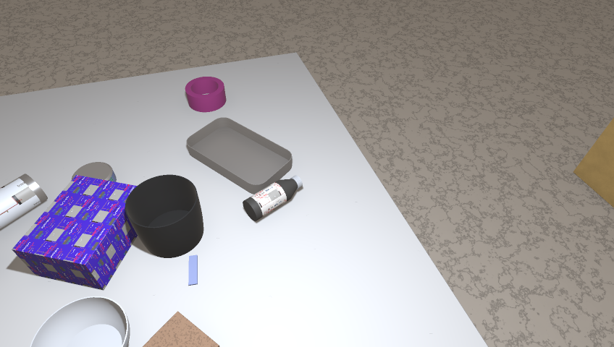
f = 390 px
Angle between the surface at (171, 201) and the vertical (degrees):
4
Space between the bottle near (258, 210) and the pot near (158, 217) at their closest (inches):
3.4
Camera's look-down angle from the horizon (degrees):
46
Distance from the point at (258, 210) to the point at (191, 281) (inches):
7.3
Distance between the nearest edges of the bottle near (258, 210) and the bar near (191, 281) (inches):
5.3
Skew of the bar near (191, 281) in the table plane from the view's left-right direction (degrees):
79
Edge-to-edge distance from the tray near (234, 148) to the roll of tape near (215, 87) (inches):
3.1
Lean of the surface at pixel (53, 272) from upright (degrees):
0
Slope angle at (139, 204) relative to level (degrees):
89
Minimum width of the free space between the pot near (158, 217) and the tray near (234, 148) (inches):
4.5
